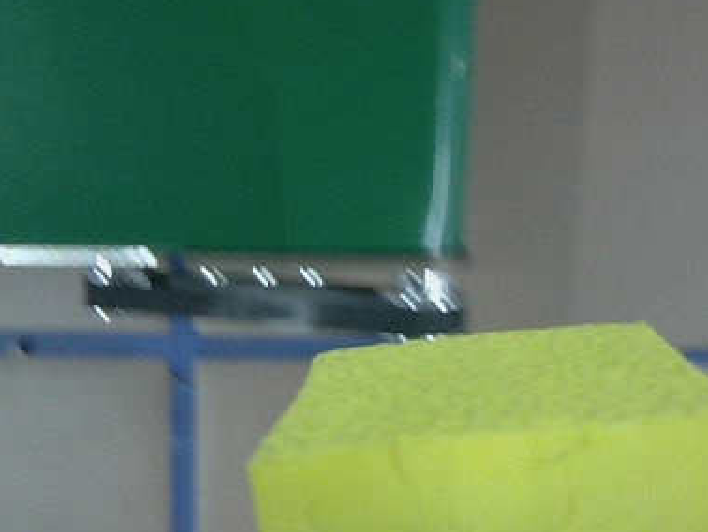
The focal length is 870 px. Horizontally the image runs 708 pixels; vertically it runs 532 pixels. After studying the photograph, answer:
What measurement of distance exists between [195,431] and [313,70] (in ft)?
0.522

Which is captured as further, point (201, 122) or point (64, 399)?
point (64, 399)

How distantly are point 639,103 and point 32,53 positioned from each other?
199mm

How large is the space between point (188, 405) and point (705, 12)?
0.780 feet

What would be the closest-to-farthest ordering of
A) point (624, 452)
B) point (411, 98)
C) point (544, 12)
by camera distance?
point (624, 452), point (411, 98), point (544, 12)

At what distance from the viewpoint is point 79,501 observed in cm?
34.5

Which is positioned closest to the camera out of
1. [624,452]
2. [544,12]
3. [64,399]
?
[624,452]

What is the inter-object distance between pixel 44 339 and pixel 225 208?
0.401 feet

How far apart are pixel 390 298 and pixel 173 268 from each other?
68mm

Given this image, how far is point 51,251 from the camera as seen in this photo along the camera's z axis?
25.5 cm

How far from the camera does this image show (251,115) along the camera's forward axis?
9.58 inches

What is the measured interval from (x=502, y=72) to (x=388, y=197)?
8.8cm

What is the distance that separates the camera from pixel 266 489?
10.3 cm

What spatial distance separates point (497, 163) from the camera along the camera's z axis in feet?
1.020

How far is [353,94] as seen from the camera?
9.47 inches

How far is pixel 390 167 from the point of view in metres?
0.244

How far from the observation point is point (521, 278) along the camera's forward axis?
31.9 cm

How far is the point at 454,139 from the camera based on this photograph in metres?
0.241

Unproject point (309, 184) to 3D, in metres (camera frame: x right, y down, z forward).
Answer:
(-0.012, -0.023, 0.246)

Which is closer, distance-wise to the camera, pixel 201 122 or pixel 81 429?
pixel 201 122

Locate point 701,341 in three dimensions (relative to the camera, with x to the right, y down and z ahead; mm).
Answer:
(133, 29, 321)

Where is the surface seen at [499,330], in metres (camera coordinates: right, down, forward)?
(0.055, 0.024, 0.325)

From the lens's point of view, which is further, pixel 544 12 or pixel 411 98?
pixel 544 12
